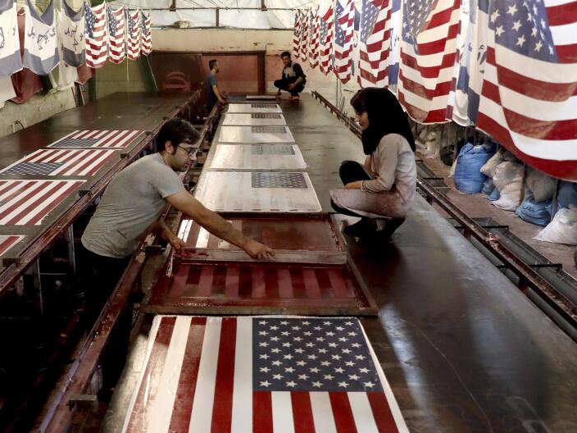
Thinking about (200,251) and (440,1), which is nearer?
(200,251)

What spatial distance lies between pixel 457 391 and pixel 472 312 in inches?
39.4

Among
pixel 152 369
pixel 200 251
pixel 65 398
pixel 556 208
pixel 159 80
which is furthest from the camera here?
pixel 159 80

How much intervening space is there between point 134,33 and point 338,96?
7.45 m

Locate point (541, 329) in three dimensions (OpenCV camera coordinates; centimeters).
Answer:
(136, 61, 349)

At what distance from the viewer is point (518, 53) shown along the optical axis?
3.75 m

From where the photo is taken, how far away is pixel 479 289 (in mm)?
4098

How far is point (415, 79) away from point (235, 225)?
2.55m

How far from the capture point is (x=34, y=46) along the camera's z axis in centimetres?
1078

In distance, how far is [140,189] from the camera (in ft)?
14.0

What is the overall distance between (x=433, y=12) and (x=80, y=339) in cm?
424

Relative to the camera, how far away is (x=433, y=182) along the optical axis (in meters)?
10.7

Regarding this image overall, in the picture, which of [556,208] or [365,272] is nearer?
[365,272]

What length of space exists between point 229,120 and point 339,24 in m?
2.75

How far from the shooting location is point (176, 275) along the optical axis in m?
3.96

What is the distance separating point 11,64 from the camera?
32.1 feet

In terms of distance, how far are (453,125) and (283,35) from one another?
38.7 feet

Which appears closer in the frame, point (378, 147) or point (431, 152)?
point (378, 147)

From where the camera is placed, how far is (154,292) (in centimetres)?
367

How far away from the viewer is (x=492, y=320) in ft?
11.8

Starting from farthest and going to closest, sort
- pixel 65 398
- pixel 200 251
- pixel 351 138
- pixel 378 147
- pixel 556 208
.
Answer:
pixel 351 138
pixel 556 208
pixel 378 147
pixel 200 251
pixel 65 398

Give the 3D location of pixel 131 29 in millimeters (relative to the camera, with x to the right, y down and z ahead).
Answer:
(-4376, -5193, 17596)

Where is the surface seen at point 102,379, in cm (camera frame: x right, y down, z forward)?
(-97, 85, 321)
